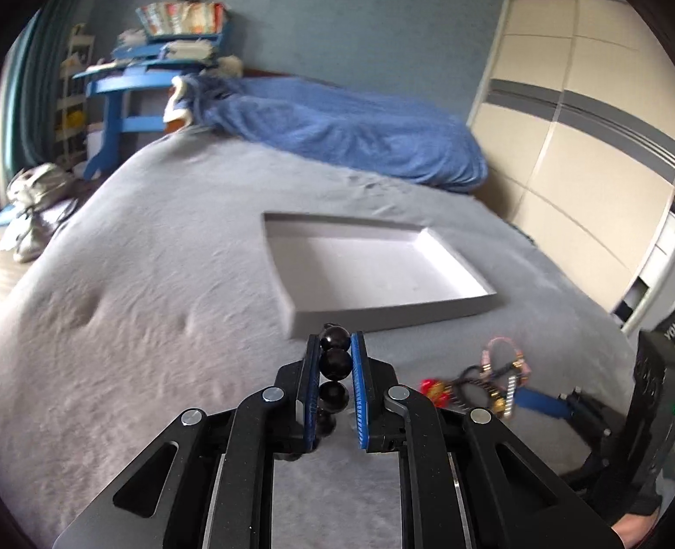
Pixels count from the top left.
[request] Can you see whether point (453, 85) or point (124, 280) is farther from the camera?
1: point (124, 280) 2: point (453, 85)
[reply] 2
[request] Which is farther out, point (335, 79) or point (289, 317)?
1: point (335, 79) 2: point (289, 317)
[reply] 1
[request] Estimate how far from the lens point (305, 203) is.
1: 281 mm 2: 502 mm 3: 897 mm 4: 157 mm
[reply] 2
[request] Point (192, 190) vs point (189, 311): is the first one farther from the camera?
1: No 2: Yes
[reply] 2
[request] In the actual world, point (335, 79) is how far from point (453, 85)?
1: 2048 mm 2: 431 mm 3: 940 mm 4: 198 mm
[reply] 3
